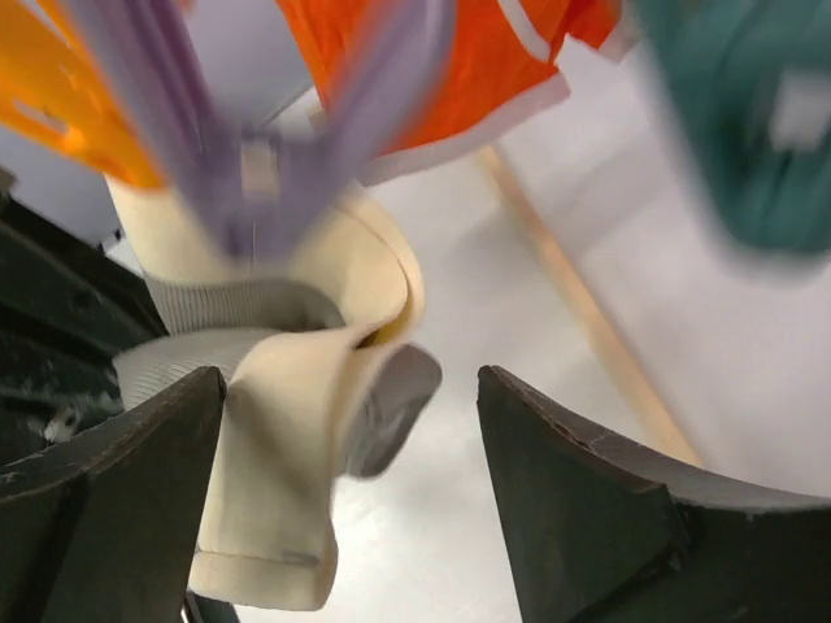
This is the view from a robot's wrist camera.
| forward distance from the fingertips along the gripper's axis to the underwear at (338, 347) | 0.6 centimeters |
